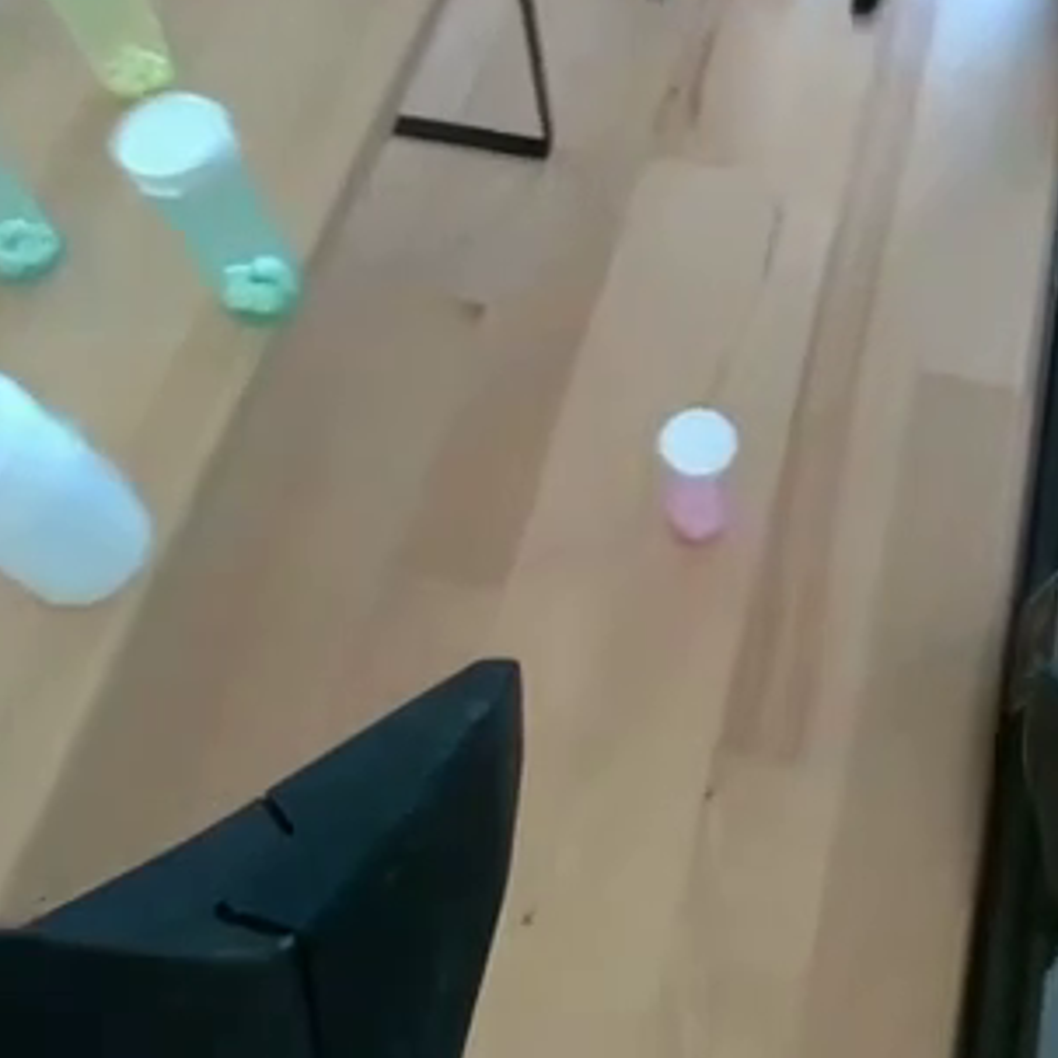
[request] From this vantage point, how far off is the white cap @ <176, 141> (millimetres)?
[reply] 266 millimeters
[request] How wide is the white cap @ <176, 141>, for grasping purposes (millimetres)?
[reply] 27 millimeters
